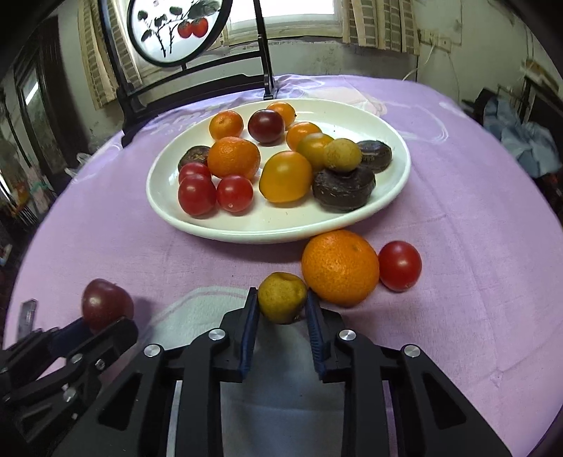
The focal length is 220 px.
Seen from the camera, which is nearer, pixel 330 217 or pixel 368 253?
pixel 368 253

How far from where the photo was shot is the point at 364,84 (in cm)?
35.2

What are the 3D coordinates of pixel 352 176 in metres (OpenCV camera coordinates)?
(0.047, -0.043, 0.139)

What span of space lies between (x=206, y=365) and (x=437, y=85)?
1.307 meters

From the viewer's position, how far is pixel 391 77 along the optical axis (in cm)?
72.6

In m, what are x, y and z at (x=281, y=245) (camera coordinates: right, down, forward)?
(-0.001, 0.005, 0.151)

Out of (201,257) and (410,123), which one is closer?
(201,257)

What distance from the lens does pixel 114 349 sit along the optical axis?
0.250 feet

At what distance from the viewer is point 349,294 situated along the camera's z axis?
0.101 metres

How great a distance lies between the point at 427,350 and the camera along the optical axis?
3.74 inches

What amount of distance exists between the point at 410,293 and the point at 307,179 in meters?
0.105

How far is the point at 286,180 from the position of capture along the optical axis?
14.5 cm

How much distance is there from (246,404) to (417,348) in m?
0.091

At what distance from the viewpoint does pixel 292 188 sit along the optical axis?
0.147 m

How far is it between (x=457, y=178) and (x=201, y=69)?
1.528ft

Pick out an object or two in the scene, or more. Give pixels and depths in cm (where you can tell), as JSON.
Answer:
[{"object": "dish", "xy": [281, 229]}, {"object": "cloth", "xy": [457, 196], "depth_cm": 15.9}, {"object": "orange", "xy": [339, 266], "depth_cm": 10.2}]

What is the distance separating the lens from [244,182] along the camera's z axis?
15.3cm

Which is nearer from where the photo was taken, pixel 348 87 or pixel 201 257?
pixel 201 257
